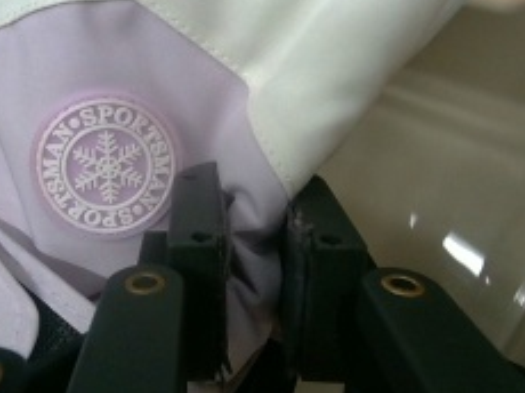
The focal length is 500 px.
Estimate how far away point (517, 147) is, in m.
0.206
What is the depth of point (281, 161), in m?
0.093
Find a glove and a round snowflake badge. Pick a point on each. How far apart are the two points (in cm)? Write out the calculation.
Glove: at (190, 39), depth ≈ 9.3 cm
Round snowflake badge: at (103, 149), depth ≈ 9.5 cm
Offset in the image plane ≈ 2.6 cm
Depth offset = 9.5 - 9.3 = 0.2 cm
Straight-line distance = √(offset in the image plane² + depth offset²) = √(2.6² + 0.2²) = 2.6 cm
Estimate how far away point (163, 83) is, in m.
0.095
